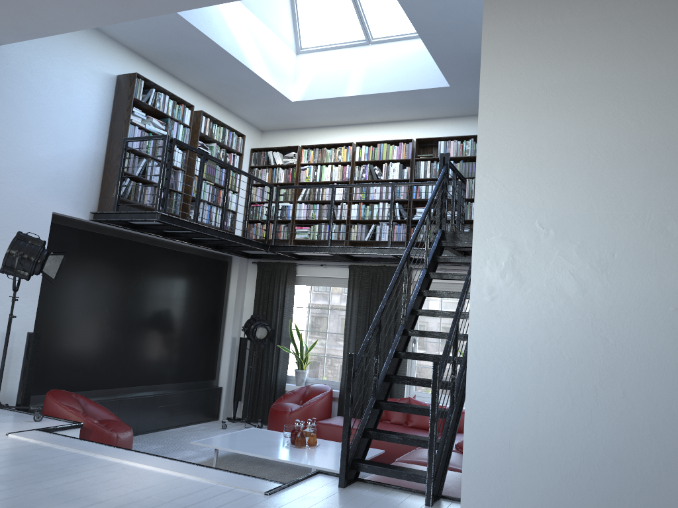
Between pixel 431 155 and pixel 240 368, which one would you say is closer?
pixel 431 155

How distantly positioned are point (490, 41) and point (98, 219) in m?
4.71

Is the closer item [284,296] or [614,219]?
[614,219]

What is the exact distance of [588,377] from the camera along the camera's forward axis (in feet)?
9.23

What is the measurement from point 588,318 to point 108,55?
588cm

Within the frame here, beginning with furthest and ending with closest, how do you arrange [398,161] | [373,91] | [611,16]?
[398,161] > [373,91] > [611,16]

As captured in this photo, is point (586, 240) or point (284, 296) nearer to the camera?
point (586, 240)

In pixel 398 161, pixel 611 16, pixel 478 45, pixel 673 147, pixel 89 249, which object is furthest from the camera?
pixel 398 161

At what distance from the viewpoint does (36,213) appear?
19.1 ft

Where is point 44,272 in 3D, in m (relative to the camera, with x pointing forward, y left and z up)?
(5.11, 2.57, -0.36)

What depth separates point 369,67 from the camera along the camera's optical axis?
7.74 metres

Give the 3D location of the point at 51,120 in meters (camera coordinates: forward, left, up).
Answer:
(5.97, 2.92, 1.12)

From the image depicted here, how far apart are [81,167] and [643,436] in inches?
226

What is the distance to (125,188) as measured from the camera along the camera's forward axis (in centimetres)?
654

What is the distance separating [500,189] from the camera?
124 inches

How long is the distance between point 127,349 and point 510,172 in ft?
18.1

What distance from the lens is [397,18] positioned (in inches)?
292

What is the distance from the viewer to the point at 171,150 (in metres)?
6.23

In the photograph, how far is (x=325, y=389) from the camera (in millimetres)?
7801

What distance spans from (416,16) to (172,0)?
239cm

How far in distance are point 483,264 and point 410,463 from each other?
2974 mm

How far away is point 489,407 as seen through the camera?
9.76 ft

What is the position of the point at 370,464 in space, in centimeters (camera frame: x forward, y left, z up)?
(379, -20, -151)
